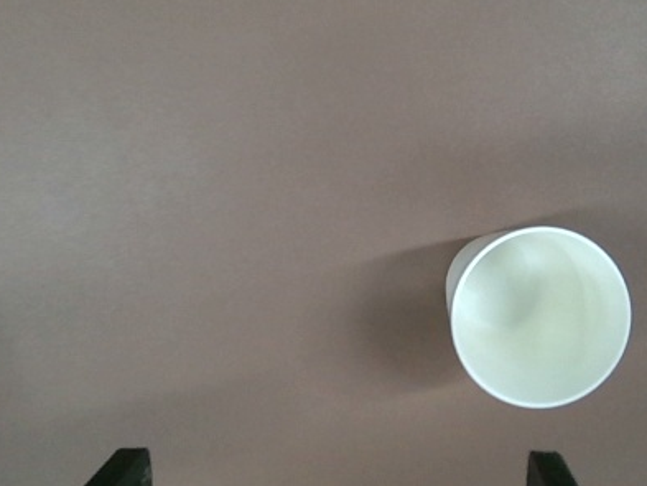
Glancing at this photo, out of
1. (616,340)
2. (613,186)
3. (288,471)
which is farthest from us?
(288,471)

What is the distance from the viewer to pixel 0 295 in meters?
0.355

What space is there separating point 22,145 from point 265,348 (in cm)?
16.6

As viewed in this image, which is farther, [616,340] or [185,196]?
[185,196]

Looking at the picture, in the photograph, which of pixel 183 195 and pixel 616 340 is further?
pixel 183 195

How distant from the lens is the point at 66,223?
0.349 metres

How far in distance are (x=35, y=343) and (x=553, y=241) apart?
27.8cm

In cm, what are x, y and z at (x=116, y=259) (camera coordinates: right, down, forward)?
(-11.0, 0.9, 35.0)

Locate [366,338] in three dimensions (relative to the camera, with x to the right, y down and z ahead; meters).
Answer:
(0.024, 0.052, 0.349)

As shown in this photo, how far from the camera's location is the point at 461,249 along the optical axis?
1.109ft

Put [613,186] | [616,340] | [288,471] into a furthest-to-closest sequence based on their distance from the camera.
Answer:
[288,471] → [613,186] → [616,340]

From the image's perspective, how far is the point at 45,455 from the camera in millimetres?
364

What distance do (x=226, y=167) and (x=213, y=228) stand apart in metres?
0.033

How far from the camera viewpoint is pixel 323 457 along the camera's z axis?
357 millimetres

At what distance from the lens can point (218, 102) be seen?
338 mm

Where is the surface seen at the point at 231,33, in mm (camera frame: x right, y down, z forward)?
(-47, -108, 334)

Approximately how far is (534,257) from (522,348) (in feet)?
0.162

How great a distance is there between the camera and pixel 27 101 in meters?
0.343

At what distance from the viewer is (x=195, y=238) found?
0.347m

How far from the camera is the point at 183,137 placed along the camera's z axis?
1.120 feet

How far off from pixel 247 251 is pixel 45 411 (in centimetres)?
14.2

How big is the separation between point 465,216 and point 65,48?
22.5cm
